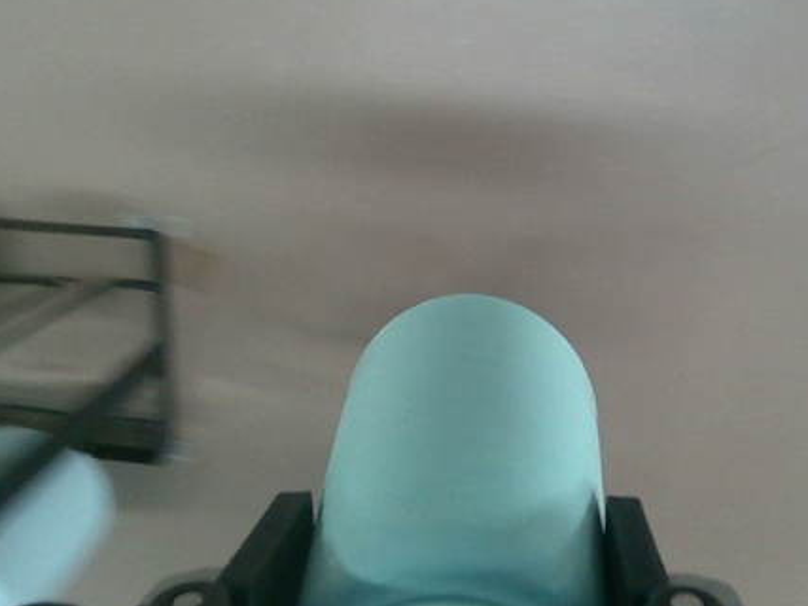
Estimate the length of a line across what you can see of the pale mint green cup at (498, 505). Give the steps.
Real size ≈ 5.6 cm
Opposite edges: (322, 505), (602, 505)
Size in pixels = 602 - 322 = 280 px
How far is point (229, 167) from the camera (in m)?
0.365
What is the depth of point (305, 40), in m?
0.348
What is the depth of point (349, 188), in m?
0.369
